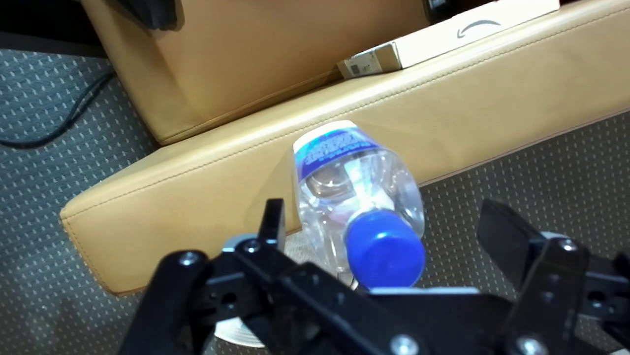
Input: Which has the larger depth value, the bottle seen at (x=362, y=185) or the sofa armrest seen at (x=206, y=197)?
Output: The more distant is the sofa armrest.
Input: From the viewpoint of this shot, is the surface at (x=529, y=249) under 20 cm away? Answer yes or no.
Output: Yes
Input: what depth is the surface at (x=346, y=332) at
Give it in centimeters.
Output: It's 7.4 cm away.
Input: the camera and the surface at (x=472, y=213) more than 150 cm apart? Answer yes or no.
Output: No
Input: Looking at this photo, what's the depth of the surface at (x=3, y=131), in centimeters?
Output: Maybe 97.0 cm.
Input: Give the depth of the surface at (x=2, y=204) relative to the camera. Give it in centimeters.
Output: Roughly 101.2 cm.
